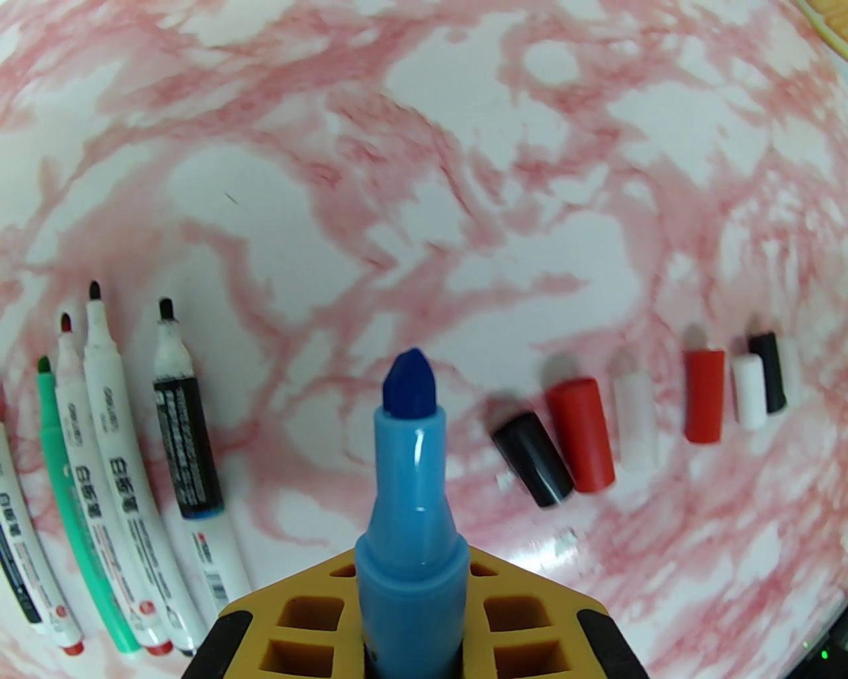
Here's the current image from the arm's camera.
jaw tip to the blue pen at 410,464 distance: 56 millimeters
